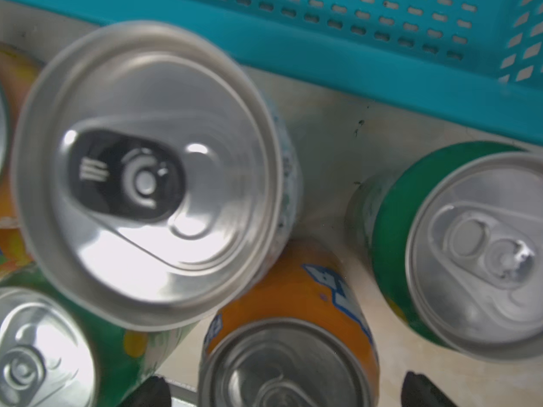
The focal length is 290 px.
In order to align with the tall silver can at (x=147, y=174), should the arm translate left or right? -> left
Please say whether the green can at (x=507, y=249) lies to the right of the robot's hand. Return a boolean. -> true
